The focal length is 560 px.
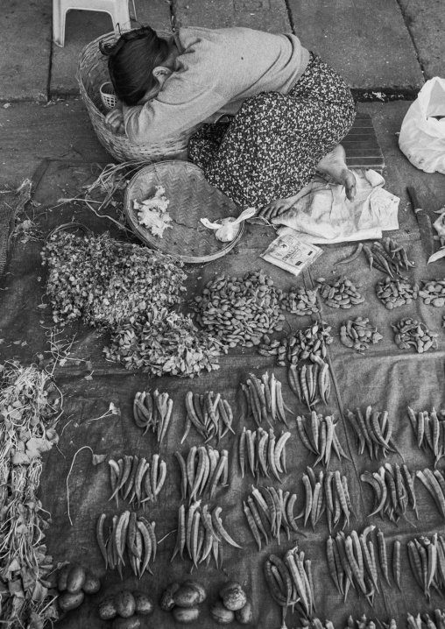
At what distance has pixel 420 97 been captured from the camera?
4691 mm

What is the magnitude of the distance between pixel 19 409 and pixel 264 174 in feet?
7.24

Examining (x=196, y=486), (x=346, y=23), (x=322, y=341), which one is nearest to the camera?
(x=196, y=486)

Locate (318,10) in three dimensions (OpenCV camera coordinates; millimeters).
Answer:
(1009, -3202, 5875)

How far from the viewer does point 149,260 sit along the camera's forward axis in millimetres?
3652

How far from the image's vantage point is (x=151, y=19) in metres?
5.57

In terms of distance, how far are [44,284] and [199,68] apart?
70.0 inches

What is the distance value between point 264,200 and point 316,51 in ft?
7.74

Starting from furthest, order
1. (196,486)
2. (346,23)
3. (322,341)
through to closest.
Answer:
(346,23)
(322,341)
(196,486)

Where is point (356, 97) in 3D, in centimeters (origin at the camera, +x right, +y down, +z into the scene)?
(127, -206, 531)

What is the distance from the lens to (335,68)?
5.44m

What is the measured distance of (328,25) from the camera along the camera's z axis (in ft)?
18.9

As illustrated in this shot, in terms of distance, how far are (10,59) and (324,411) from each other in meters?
4.31

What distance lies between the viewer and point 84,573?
2822 millimetres

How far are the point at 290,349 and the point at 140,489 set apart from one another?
1.31 metres

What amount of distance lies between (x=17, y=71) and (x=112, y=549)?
4.31 m

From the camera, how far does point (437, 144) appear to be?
4.64 meters

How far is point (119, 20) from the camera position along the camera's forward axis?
500cm

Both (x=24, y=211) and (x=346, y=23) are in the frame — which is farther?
(x=346, y=23)

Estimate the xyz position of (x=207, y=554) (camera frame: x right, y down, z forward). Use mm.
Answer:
(-80, 1255, 2916)

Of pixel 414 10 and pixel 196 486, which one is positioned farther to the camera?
pixel 414 10

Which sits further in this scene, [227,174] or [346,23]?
[346,23]

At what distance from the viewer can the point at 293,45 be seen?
12.8ft
